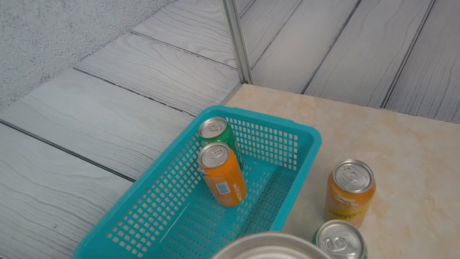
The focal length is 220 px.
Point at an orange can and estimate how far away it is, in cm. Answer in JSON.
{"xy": [219, 165], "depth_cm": 34.3}
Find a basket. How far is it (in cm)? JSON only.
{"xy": [148, 247], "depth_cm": 39.0}
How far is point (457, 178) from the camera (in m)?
0.40
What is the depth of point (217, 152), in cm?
36.0
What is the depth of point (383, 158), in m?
0.44
